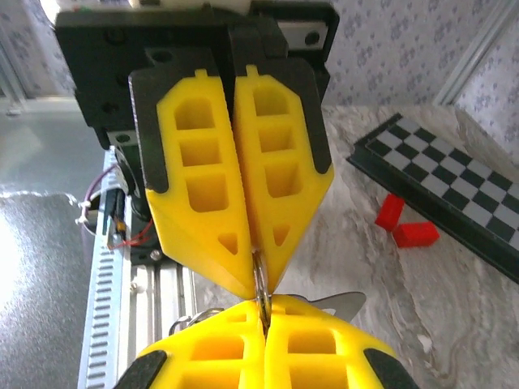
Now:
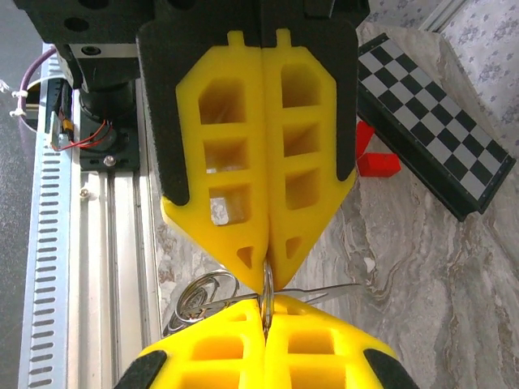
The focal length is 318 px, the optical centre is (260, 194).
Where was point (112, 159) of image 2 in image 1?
[158, 253]
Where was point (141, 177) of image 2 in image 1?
[184, 269]
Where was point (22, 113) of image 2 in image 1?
[85, 219]
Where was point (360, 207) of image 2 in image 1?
[403, 280]
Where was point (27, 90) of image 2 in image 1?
[91, 200]
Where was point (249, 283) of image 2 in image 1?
moved
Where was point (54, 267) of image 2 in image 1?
[105, 363]
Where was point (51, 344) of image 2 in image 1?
out of view
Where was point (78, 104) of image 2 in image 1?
[130, 208]
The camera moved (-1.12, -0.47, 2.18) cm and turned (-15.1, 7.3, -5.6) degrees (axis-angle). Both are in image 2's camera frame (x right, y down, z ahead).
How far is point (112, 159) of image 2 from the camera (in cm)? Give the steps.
In image 1: (158, 253)
Lens distortion: small
Without the rotation = (158, 253) rotated by (15.1, -7.3, 5.6) degrees = (111, 157)
Shift in y = 157 − 159 = -2 px, too small to triangulate
Depth ≈ 39.7 cm
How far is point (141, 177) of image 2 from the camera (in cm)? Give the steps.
In image 1: (184, 269)
Lens distortion: small
Without the rotation = (184, 269) rotated by (15.1, -7.3, 5.6) degrees = (139, 175)
Shift in x = 139 − 141 = -2 px, too small to triangulate
Depth ≈ 40.9 cm
